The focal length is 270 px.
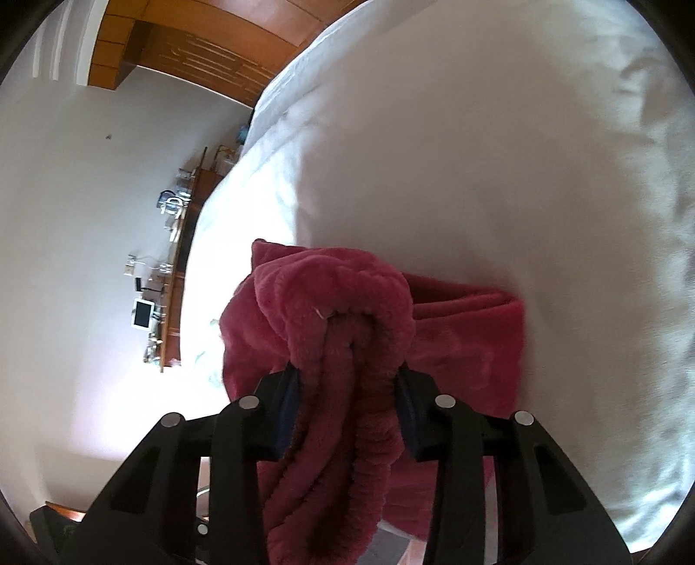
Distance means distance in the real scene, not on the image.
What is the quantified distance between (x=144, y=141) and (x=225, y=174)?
112.3cm

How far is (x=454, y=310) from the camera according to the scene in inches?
7.09

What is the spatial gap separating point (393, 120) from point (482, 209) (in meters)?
0.173

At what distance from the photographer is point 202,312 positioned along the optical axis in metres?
0.786

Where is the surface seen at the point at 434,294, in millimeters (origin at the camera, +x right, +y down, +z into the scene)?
(77, 6, 221)

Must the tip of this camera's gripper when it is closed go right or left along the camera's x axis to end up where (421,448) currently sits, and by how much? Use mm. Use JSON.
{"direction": "right", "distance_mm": 21}

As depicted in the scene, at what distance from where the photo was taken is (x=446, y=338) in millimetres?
178

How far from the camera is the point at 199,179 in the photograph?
192.4cm

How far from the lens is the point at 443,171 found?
9.28 inches

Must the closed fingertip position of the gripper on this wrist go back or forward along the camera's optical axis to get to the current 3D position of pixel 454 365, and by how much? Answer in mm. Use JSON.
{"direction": "forward", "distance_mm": 49}

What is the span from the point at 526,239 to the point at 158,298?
7.653ft

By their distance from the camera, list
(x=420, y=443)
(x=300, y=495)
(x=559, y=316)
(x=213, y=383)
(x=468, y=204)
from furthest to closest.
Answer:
1. (x=213, y=383)
2. (x=468, y=204)
3. (x=559, y=316)
4. (x=300, y=495)
5. (x=420, y=443)

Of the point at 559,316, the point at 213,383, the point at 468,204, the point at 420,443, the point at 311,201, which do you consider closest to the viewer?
the point at 420,443

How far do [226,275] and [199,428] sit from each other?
0.640 m

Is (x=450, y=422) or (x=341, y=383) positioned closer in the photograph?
(x=450, y=422)

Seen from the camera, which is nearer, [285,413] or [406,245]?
[285,413]

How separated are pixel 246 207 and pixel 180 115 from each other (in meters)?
3.071

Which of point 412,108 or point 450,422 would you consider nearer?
point 450,422

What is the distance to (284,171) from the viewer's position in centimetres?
45.9

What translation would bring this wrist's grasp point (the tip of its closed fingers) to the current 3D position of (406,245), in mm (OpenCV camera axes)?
(61, -78, 131)

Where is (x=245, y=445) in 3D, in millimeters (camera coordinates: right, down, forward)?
(-27, 44, 61)

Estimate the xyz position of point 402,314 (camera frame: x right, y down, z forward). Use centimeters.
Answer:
(2.2, 1.0, 9.7)

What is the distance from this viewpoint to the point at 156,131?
6.633ft

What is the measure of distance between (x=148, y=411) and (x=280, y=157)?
7.768 ft

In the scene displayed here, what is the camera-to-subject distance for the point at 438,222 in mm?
236

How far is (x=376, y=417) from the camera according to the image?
0.099 metres

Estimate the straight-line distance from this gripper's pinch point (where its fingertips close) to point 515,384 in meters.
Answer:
0.137
